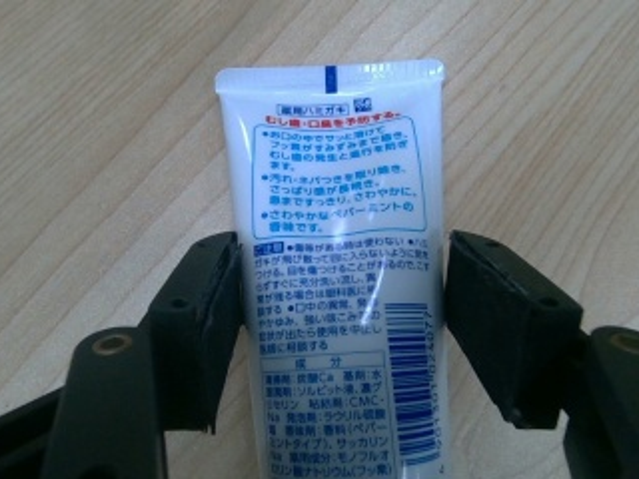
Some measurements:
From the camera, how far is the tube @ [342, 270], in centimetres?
9.5 centimeters

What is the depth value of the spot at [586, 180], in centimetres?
12.5 centimeters

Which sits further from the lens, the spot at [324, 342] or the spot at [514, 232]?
The spot at [514, 232]

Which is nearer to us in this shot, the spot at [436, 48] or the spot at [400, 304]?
The spot at [400, 304]

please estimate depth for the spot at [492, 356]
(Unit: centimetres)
8.0 centimeters

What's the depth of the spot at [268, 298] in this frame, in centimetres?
9.3 centimeters

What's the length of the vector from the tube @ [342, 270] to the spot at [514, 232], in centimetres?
5.7 centimeters

